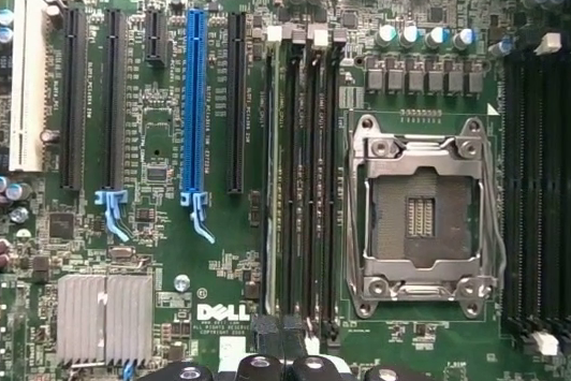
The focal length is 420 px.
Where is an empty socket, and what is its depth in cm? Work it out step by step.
Location: (418, 214)
Opposite edges: (423, 135), (423, 301)
Span in the image = 301 − 135 = 166 px
Physical span ≈ 8.4 cm
Distance = focal length × physical span ÷ span in the image = 420 × 8.4 ÷ 166 = 21.3 cm
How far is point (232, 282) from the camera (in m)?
0.215
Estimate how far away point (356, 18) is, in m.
0.218
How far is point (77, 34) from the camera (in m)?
0.205
